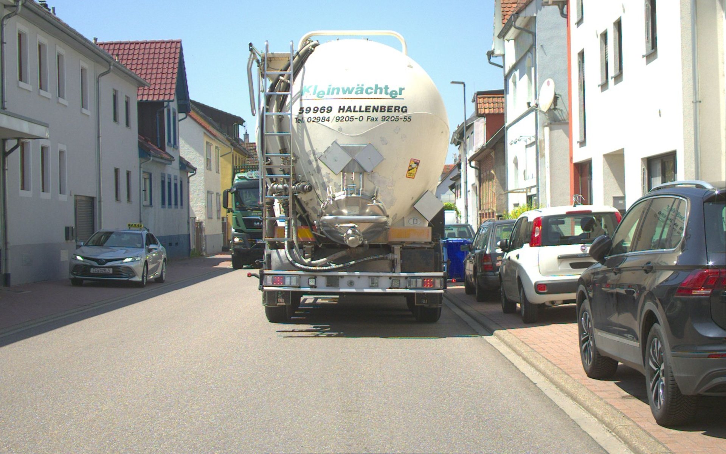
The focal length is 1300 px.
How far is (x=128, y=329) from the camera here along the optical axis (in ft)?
60.1

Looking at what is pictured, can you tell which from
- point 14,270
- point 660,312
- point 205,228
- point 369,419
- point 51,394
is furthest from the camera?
point 205,228

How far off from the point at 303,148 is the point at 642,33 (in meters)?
10.8

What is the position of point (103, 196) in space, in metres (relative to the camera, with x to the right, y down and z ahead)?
(-8.16, -0.81, 41.06)

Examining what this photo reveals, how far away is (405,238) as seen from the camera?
53.7 ft

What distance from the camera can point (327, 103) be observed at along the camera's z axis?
51.9 feet

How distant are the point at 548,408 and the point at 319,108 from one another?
6.63m

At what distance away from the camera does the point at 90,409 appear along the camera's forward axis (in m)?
10.4

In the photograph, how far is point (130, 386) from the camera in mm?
11667

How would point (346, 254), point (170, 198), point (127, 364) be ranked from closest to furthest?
point (127, 364) → point (346, 254) → point (170, 198)

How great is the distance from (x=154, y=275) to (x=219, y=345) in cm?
1723

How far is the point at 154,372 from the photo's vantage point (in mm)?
12807

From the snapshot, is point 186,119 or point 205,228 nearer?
point 186,119

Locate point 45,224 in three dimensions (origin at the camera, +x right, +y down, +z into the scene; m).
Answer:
(-8.01, 0.04, 32.97)

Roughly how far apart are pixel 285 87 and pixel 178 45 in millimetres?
42919

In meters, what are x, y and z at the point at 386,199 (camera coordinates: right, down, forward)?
(0.32, -0.28, 15.78)

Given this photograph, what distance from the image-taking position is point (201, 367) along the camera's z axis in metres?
13.0

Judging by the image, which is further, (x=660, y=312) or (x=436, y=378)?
(x=436, y=378)

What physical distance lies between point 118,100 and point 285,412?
34.5 metres

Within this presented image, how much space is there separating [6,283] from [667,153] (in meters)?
15.3

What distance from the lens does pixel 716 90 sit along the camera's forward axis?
2029 centimetres

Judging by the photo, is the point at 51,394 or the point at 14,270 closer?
the point at 51,394

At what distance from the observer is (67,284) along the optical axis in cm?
3122
